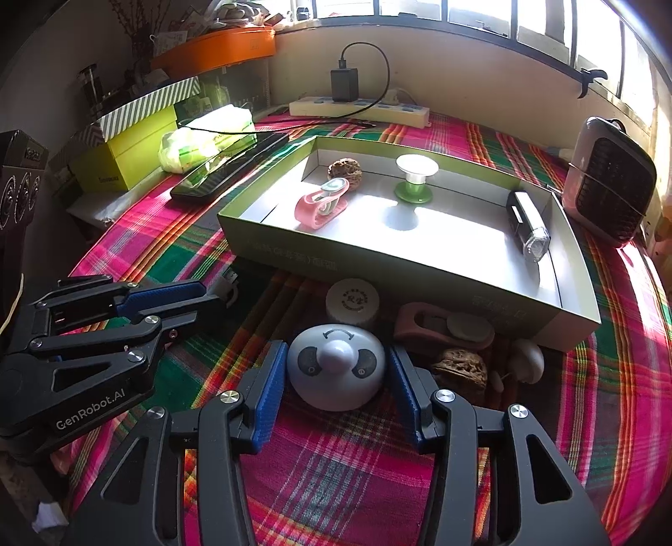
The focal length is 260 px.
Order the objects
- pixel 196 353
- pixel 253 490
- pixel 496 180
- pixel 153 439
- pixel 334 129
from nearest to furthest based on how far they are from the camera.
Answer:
pixel 153 439, pixel 253 490, pixel 196 353, pixel 496 180, pixel 334 129

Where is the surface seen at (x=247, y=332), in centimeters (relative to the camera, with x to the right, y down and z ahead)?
(-4.9, 2.9, 13.8)

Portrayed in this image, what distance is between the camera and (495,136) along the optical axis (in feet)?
1.178

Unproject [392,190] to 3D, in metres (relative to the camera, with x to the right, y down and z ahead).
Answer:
(0.051, -0.081, 0.216)

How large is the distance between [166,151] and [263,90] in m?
0.343

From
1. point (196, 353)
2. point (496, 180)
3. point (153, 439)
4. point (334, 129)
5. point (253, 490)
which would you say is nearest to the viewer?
point (153, 439)

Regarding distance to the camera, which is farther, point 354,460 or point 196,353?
point 196,353

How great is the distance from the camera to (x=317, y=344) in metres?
0.110

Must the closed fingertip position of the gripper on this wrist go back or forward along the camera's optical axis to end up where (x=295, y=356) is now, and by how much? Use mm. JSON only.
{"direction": "back", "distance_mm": 19}

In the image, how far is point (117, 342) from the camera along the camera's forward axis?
7.6 centimetres

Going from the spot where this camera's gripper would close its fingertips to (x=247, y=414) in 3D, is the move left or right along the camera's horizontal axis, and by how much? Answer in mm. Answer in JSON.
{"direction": "left", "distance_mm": 29}

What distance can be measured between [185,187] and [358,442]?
0.936ft

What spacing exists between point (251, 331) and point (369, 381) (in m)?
0.072

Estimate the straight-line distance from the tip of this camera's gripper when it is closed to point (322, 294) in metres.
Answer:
0.037

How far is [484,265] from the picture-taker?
0.158m

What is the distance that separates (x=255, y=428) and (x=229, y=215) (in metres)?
0.132

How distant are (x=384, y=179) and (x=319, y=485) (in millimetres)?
239

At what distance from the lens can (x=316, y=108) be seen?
0.392 metres

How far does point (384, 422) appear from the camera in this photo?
10.5 cm

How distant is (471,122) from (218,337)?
568 mm

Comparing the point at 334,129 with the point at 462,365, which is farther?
the point at 334,129

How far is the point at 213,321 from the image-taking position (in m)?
0.134

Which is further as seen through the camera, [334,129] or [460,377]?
[334,129]

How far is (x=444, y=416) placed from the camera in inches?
2.71

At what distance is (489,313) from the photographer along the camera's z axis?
11.3 centimetres

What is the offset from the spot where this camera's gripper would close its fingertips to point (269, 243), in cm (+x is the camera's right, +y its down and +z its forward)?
(-3.8, -5.8, 1.5)

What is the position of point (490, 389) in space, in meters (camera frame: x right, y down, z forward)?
(0.081, 0.056, 0.108)
